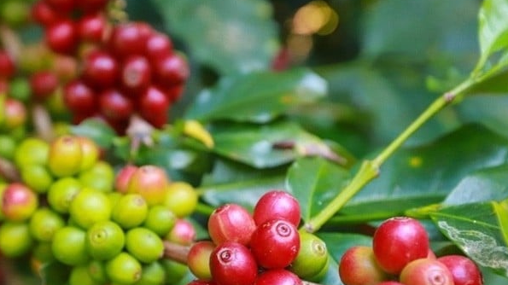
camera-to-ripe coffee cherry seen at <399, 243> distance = 22 centimetres.
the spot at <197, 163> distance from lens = 32 centimetres.
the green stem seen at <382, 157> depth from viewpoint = 27 centimetres.
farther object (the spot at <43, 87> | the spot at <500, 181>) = The spot at <43, 87>.
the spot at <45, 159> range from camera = 30 centimetres.
